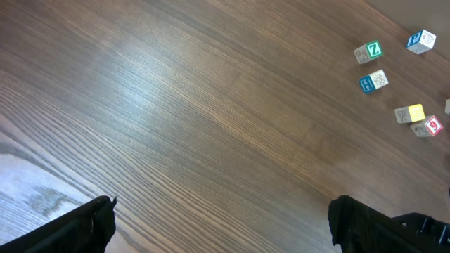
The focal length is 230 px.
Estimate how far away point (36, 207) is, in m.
0.351
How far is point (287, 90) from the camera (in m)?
0.428
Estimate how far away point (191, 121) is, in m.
0.396
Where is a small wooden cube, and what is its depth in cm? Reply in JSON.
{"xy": [427, 127], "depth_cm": 42.6}
